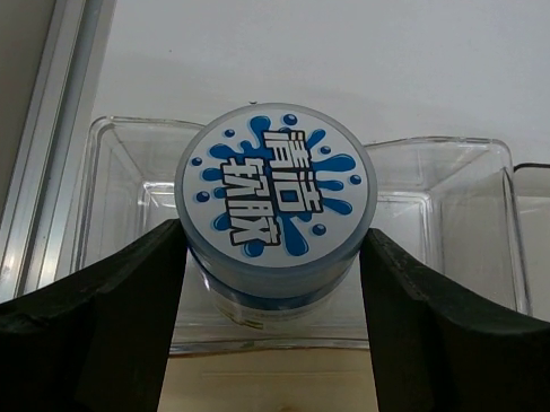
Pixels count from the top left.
the surface at 81,98 camera distance	23.2 cm
camera range to the surface at 59,70	24.3 cm
depth at the surface at 32,107	24.9 cm
the surface at 194,226 vs the surface at 295,85 nearer	the surface at 194,226
depth at the surface at 337,236	12.2 cm
